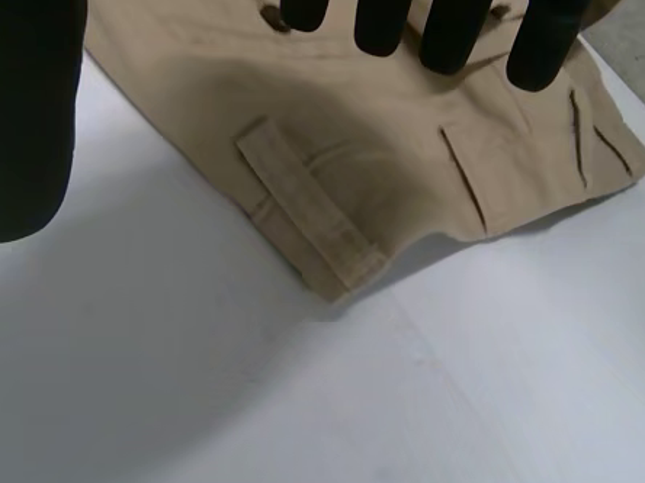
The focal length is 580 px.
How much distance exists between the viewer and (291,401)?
6.33 inches

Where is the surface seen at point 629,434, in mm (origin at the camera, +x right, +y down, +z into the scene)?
(126, 79, 244)

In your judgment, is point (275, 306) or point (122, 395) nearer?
point (122, 395)

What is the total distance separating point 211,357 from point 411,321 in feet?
0.263

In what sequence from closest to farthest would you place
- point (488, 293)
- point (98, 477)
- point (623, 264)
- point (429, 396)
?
point (98, 477) < point (429, 396) < point (488, 293) < point (623, 264)

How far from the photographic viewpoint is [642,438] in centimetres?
24.9

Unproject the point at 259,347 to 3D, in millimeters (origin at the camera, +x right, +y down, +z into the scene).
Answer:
(-18, 30, 165)

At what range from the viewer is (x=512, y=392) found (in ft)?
0.710

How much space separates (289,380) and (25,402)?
0.068 meters

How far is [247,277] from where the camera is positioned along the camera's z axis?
0.176 m

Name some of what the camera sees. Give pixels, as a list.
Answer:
- waistband (419,148)

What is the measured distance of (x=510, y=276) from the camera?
258mm

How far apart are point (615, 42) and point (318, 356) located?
600 millimetres

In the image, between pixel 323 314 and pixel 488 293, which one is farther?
pixel 488 293

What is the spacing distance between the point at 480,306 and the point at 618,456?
7.7 cm

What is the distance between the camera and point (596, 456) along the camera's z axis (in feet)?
0.735

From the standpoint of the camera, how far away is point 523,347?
236mm

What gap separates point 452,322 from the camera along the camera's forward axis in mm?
218
